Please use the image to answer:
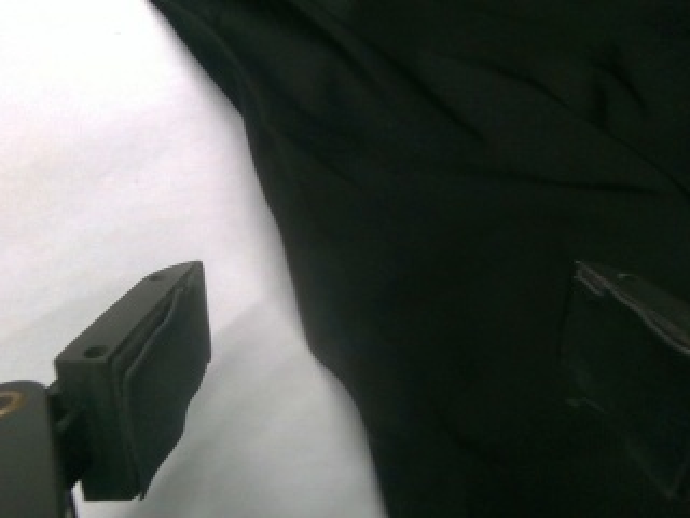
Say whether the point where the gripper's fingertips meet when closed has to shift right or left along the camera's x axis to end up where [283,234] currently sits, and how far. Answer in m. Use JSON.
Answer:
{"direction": "left", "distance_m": 0.025}

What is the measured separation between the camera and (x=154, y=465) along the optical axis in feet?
0.230

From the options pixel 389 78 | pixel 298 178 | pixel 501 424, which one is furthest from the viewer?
pixel 389 78

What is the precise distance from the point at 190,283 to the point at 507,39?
0.569 feet

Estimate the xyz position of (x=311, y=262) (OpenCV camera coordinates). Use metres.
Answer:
(-0.009, 0.001, 0.131)

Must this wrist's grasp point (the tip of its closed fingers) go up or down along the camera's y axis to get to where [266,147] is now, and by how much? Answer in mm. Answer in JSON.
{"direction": "up", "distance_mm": 42}

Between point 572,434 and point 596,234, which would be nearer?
point 572,434

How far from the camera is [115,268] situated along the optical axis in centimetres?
12.3

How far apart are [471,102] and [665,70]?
0.339 feet

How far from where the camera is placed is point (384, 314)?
0.382ft

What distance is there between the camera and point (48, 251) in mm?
122

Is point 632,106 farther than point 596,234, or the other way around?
point 632,106

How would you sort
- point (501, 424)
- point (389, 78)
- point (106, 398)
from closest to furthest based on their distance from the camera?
point (106, 398)
point (501, 424)
point (389, 78)

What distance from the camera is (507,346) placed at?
120mm

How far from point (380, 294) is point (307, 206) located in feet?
0.122

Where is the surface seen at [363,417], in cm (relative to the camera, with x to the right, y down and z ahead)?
(0.5, 4.0, 11.8)

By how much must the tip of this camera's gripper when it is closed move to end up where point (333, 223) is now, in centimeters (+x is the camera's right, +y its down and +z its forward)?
(-1.1, -1.7, 1.4)

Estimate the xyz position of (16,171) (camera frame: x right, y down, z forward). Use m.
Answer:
(-0.093, -0.025, 0.130)

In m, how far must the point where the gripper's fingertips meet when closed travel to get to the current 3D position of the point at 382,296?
0.006

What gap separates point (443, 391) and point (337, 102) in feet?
0.332

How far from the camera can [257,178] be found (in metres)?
0.144

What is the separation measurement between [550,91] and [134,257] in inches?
6.44

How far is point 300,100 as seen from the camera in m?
0.157

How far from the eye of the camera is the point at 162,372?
0.073 m

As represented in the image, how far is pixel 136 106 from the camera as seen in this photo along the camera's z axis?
14.7cm

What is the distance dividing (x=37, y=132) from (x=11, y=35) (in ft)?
0.137

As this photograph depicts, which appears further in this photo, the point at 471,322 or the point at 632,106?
the point at 632,106
